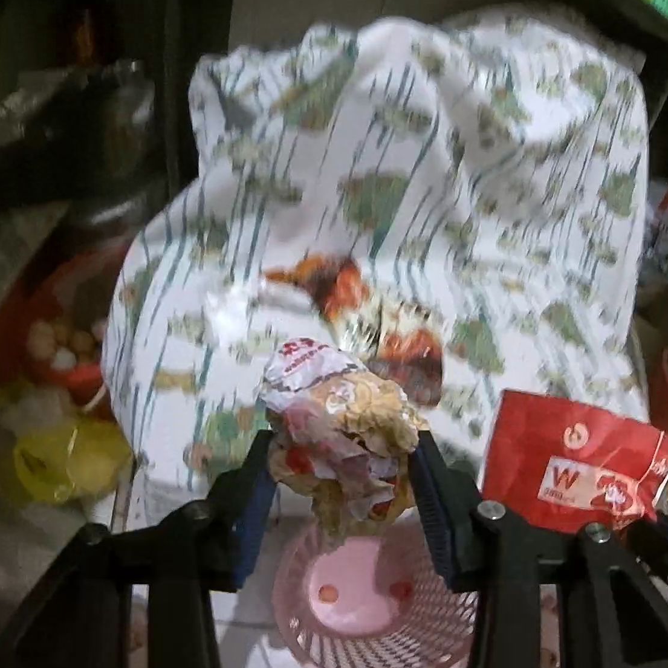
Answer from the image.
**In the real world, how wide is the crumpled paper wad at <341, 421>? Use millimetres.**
68 mm.

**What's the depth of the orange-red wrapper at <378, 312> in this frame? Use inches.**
14.3 in.

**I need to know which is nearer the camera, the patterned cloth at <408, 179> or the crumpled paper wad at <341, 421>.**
The crumpled paper wad.

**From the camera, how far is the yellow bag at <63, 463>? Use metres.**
0.328 m.

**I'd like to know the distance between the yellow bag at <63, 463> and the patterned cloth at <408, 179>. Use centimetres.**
49.5 cm.

